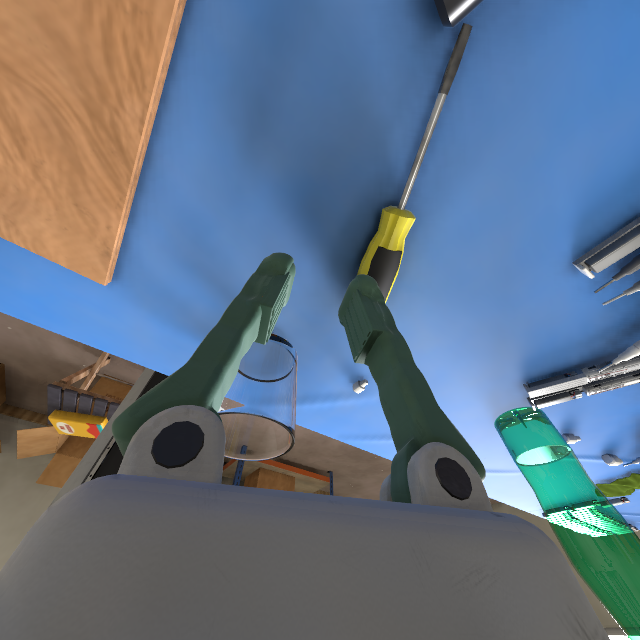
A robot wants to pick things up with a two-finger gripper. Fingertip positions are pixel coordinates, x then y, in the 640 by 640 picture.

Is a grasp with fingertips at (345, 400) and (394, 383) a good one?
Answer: No

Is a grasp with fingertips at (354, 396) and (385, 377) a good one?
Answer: No

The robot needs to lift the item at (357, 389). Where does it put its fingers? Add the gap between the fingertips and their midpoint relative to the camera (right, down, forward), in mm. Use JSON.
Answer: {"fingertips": [[351, 376], [368, 387]], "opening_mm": 30, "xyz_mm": [48, 73, 299]}

